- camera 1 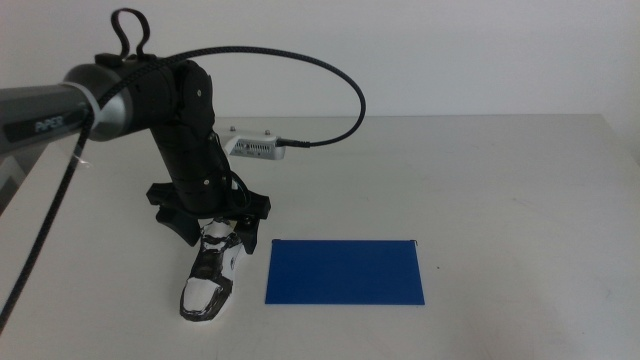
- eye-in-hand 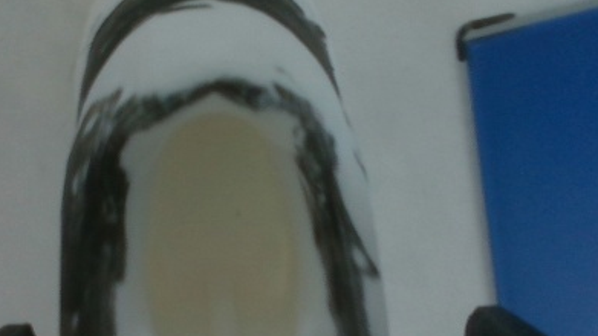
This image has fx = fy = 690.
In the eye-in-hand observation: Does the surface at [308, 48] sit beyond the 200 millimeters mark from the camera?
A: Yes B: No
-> B
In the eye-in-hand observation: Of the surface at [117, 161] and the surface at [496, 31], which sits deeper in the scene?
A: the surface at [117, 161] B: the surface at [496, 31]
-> B
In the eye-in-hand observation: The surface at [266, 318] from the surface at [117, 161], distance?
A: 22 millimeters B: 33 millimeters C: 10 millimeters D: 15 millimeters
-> B
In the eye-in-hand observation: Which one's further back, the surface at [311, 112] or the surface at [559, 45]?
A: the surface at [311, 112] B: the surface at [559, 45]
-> B
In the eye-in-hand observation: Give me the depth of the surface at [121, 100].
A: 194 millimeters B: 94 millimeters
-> B
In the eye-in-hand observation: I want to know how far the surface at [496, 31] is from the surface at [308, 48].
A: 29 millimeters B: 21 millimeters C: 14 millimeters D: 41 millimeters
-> D
